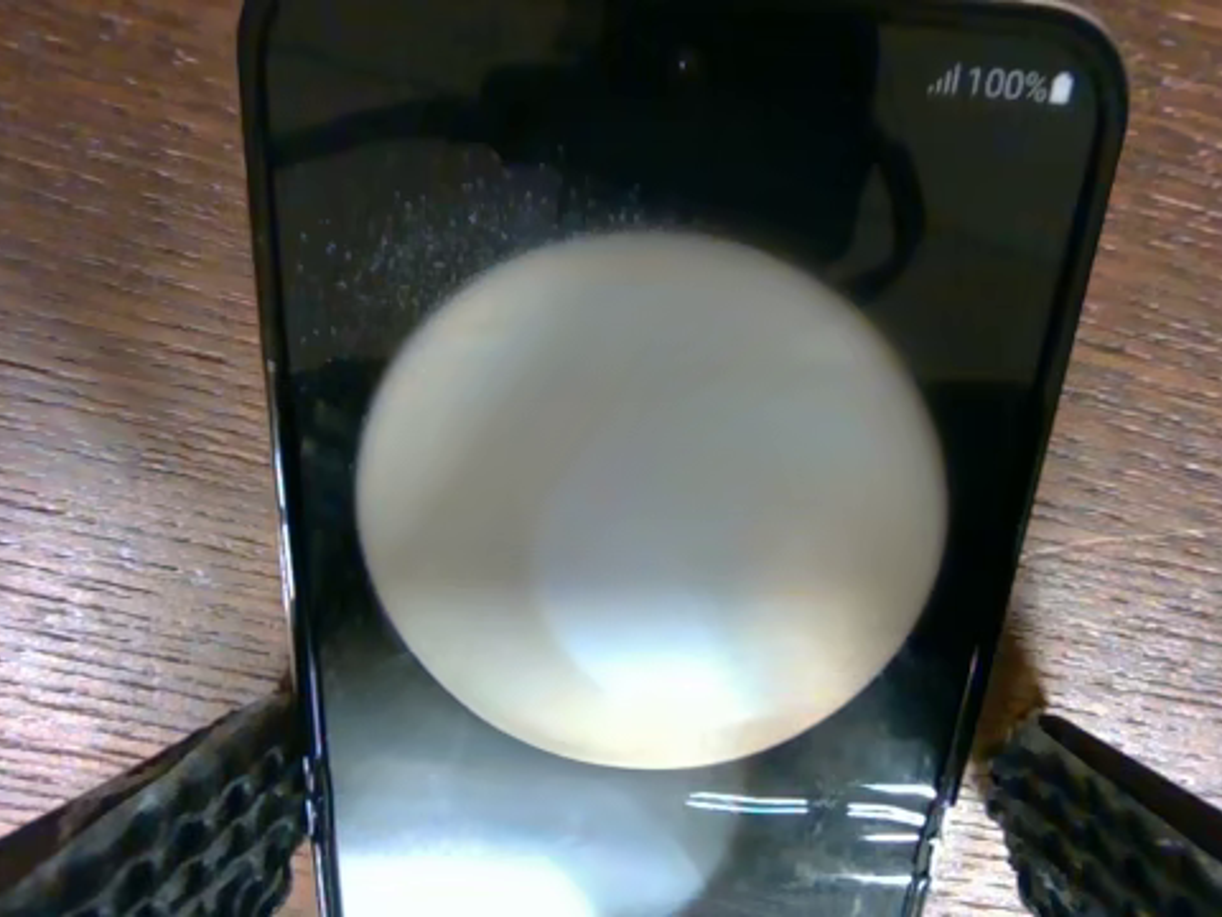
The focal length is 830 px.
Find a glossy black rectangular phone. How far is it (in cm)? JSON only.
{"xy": [596, 166], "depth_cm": 7.3}
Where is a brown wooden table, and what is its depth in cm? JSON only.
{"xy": [11, 383], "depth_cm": 8.4}
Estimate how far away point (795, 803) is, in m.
0.096
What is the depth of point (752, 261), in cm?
7.4
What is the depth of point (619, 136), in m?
0.072
